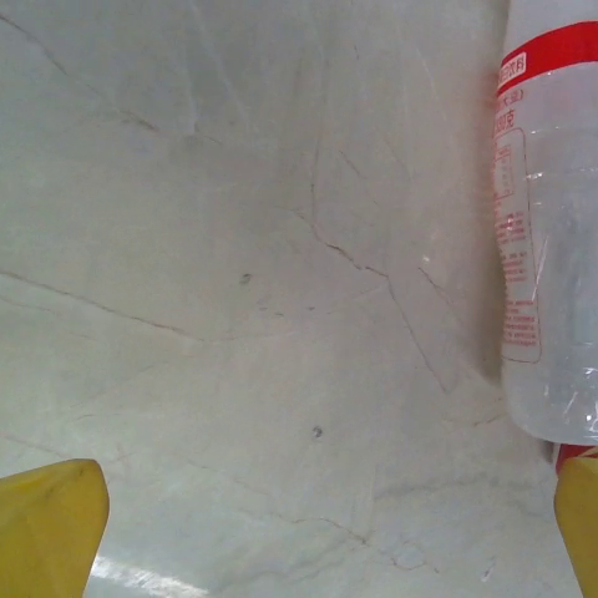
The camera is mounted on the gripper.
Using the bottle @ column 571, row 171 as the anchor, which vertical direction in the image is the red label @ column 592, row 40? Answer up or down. up
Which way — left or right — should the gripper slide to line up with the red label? right
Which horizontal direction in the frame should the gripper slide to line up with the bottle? right
